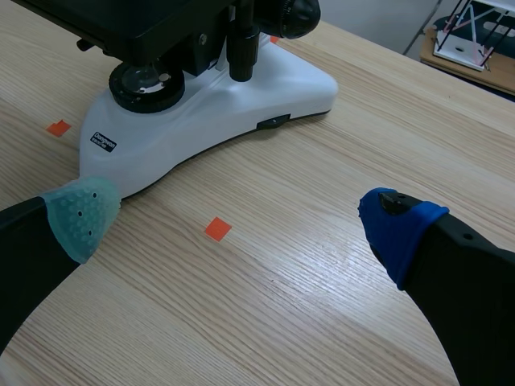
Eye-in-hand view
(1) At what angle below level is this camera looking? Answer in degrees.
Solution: 59 deg
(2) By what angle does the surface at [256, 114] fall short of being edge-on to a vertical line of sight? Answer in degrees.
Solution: 6 deg
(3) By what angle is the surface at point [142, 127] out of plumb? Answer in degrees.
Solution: 70 deg
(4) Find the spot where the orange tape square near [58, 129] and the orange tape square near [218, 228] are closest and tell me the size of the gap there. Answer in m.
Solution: 0.197 m
